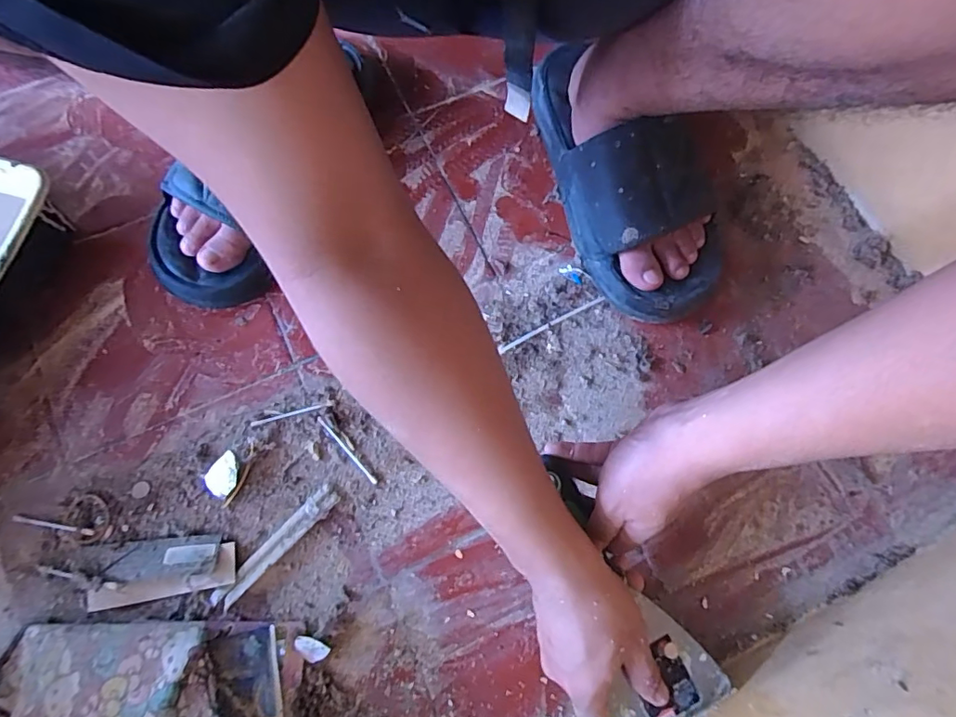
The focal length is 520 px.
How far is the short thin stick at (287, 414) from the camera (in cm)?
44.6
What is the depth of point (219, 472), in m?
0.421
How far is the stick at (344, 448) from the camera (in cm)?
43.8
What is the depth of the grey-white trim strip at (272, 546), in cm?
41.5
